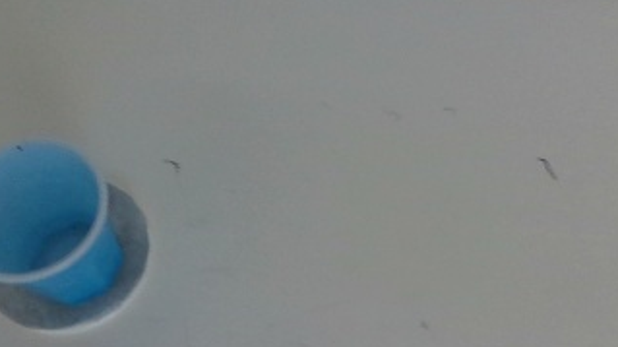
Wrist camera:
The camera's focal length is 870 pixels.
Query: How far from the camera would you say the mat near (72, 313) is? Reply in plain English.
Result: Seen from the camera, the mat near (72, 313) lies at a depth of 17.9 inches.
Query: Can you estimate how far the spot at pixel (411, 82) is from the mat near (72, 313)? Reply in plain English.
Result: The vector from the mat near (72, 313) to the spot at pixel (411, 82) has a length of 9.1 inches.
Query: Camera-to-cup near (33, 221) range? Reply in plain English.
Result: From the viewpoint of this photo, the cup near (33, 221) is 17.6 inches away.
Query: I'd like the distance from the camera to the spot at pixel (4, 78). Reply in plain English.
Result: Relative to the camera, the spot at pixel (4, 78) sits at a depth of 20.7 inches.
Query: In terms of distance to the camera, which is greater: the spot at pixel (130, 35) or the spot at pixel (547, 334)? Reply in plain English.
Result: Depth comparison of the spot at pixel (130, 35) and the spot at pixel (547, 334): the farther is the spot at pixel (130, 35).
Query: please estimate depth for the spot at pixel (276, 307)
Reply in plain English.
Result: From where the picture was taken, the spot at pixel (276, 307) is about 18.0 inches away.
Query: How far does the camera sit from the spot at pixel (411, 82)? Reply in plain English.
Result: The spot at pixel (411, 82) sits 20.2 inches from the camera.
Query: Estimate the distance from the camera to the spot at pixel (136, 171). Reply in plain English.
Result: The distance from the camera to the spot at pixel (136, 171) comes out to 19.5 inches.
